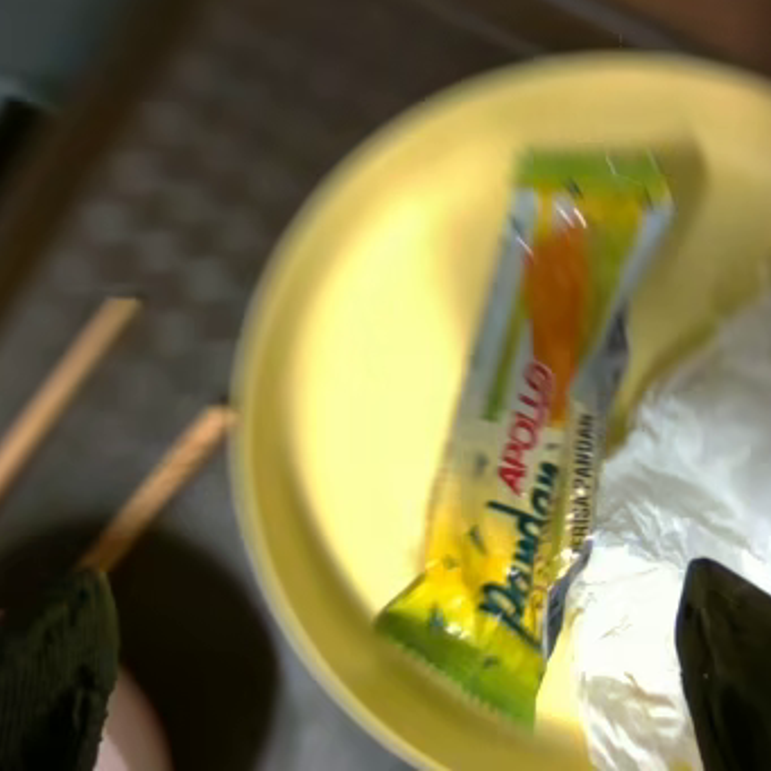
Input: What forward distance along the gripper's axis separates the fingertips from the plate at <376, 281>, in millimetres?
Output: ~121 millimetres.
